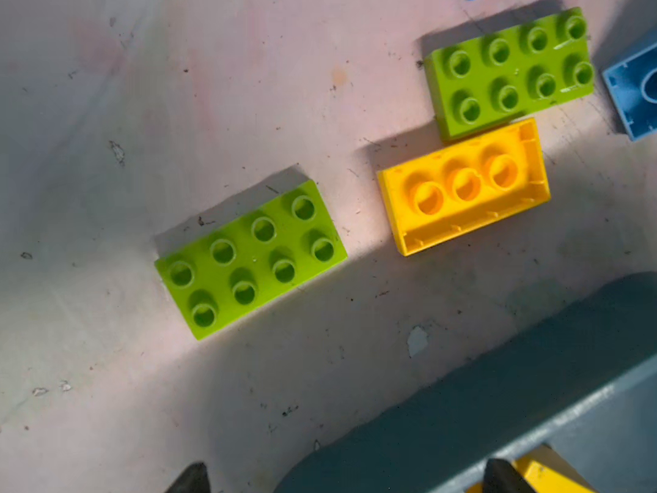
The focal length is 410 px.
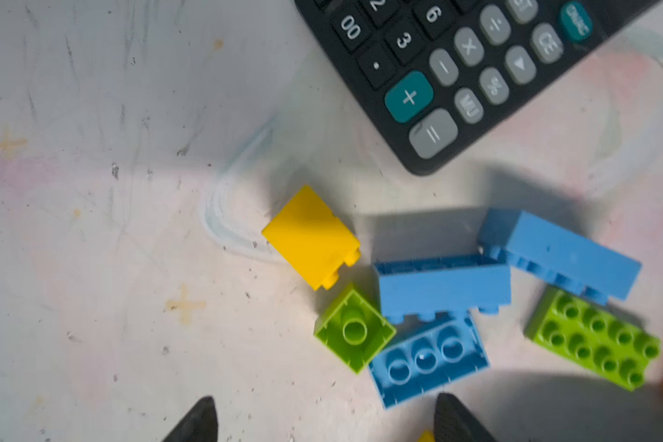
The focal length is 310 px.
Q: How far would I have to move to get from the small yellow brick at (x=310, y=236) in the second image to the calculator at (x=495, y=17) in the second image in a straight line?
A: 12.7 cm
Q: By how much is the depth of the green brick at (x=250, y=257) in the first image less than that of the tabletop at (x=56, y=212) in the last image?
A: 3.3 cm
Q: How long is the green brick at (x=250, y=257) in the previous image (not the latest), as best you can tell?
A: 6.3 cm
